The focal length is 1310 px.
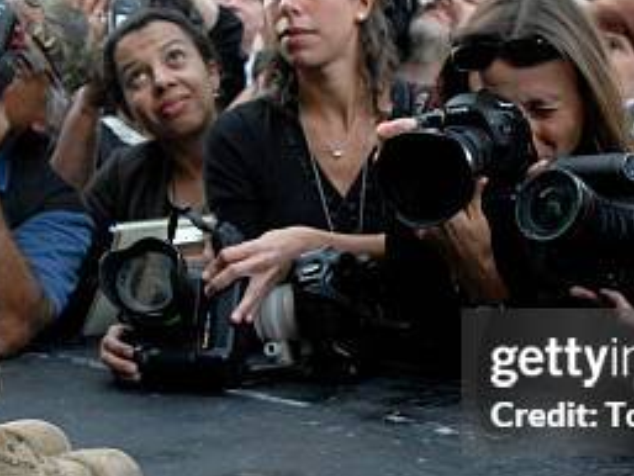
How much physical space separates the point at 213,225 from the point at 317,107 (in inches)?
20.6

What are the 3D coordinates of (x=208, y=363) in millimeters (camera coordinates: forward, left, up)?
(2252, 186, -216)

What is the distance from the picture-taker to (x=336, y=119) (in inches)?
109

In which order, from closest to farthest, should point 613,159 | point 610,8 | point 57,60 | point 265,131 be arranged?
point 613,159
point 265,131
point 57,60
point 610,8

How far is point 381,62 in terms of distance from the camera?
2834mm

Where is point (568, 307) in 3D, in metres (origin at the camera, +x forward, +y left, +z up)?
(2.00, -0.38, -0.11)

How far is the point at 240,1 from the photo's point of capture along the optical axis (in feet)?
16.9

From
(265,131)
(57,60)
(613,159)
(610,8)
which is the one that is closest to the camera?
(613,159)

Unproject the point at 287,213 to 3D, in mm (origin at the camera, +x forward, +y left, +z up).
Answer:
(2643, 60, 50)

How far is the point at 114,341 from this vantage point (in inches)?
91.2

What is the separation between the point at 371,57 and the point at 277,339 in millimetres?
772

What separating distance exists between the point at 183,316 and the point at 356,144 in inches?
26.2

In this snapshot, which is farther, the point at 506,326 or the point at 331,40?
the point at 331,40

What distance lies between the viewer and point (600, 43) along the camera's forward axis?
2.30 m

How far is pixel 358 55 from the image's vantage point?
2823 mm

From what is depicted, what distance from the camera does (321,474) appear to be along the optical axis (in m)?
1.70

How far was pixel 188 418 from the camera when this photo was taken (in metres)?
2.07

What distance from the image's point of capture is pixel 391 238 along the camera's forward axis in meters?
2.29

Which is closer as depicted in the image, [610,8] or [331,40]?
[331,40]

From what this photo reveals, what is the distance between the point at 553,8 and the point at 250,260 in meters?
0.69

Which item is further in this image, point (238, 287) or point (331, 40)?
point (331, 40)

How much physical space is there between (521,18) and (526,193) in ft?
1.96

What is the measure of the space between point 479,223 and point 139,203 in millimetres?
1266
